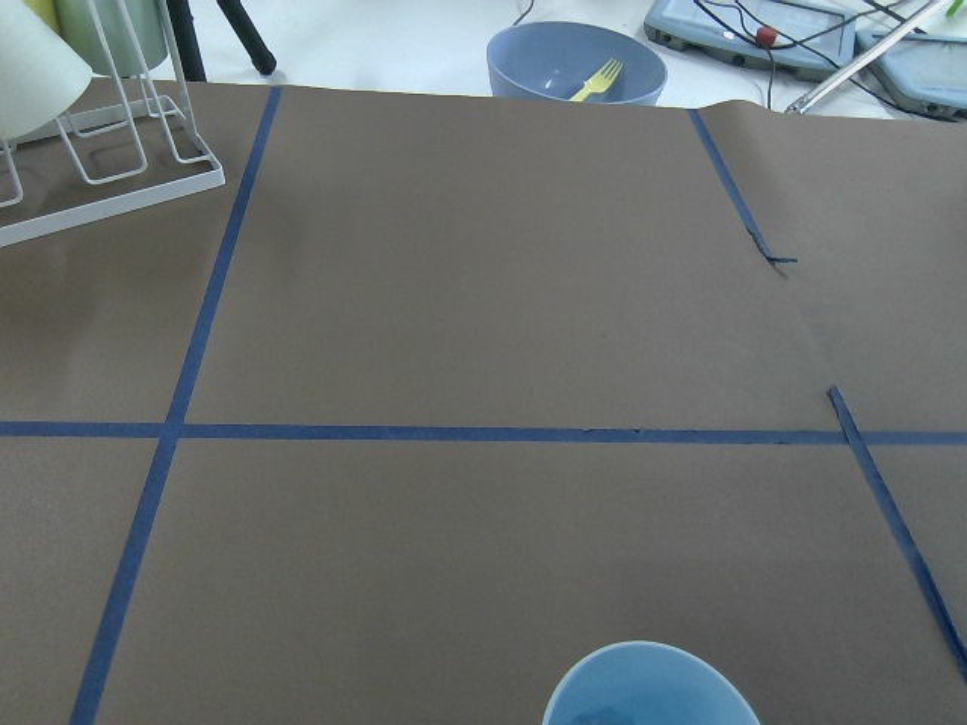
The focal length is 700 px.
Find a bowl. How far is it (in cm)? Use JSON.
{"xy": [546, 61], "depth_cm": 81.5}
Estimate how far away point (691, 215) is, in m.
0.572
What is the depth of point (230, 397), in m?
0.409
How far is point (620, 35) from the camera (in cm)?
80.7
